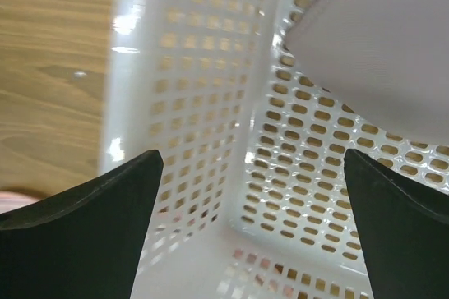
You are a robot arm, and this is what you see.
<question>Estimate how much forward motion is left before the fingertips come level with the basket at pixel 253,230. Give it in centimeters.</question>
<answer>roughly 1.3 cm</answer>
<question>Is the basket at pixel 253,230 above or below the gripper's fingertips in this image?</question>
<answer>below</answer>
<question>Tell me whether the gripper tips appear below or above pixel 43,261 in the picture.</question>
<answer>above</answer>
